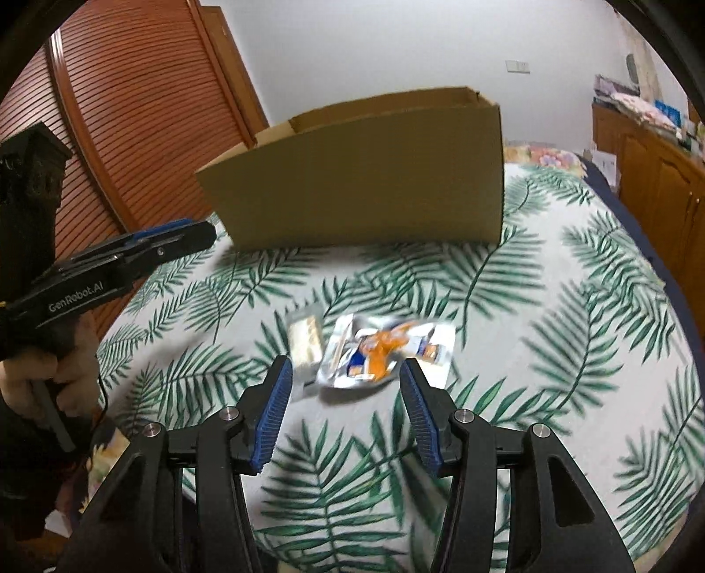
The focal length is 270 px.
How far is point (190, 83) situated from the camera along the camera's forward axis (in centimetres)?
69.9

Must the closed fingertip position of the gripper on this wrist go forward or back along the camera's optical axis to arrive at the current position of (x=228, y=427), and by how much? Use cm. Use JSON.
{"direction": "back", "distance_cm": 6.0}

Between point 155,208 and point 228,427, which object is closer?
point 228,427

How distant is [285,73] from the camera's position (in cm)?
152.6

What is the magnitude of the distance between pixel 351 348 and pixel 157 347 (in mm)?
227

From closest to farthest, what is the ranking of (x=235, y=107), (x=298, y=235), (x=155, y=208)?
(x=298, y=235), (x=155, y=208), (x=235, y=107)

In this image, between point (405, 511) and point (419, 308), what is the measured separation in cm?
13.5

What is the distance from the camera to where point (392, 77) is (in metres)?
1.401

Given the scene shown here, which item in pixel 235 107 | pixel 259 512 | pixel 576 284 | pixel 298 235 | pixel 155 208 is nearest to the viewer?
pixel 259 512

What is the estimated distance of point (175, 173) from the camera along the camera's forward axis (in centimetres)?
75.0

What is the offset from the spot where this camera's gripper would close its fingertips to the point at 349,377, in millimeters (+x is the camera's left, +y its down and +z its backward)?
(-1, 13, -21)

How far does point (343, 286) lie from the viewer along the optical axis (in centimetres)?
23.0

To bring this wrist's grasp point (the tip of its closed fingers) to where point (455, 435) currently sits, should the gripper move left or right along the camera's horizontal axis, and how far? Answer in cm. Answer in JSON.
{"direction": "right", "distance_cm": 3.3}

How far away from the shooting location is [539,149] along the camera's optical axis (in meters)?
0.866

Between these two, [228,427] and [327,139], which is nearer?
[228,427]

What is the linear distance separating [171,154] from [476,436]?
1.061m

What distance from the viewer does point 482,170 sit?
0.169m

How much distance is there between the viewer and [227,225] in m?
0.302

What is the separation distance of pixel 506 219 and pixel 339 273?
179mm

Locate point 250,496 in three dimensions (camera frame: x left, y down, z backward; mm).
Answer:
(55, 118, -116)

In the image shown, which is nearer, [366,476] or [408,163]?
[366,476]

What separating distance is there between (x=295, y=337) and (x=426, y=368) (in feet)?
0.296

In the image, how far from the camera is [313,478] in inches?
4.81

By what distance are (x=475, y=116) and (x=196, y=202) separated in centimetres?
97.8

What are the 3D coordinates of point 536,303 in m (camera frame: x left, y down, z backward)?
(-0.137, 0.008, -0.159)

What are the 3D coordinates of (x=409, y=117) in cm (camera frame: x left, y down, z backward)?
(-4.5, -12.1, -15.7)

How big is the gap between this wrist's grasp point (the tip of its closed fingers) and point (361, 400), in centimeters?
3.7
